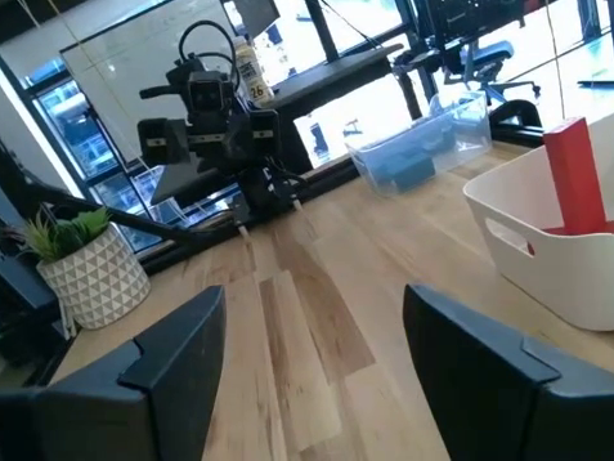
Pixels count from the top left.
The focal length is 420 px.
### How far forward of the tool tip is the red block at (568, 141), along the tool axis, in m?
0.216

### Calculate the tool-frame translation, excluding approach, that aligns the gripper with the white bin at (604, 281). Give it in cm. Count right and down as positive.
[18.7, 6.1]

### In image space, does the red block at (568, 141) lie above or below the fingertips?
above

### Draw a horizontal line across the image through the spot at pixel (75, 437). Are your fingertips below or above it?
above

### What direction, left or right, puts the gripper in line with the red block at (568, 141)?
right

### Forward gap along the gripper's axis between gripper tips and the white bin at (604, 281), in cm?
13.0

